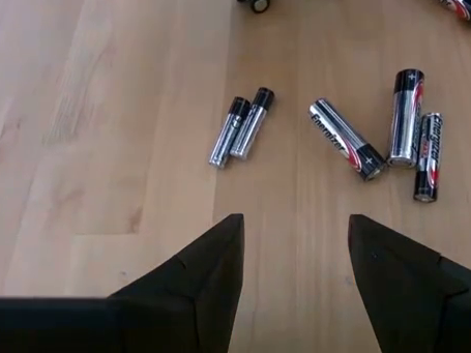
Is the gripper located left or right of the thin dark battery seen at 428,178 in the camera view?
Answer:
left
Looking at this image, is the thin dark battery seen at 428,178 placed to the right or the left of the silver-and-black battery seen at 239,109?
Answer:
right
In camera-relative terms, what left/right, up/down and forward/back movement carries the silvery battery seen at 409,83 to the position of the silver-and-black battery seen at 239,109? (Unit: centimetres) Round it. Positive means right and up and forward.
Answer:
-9, -1, +3
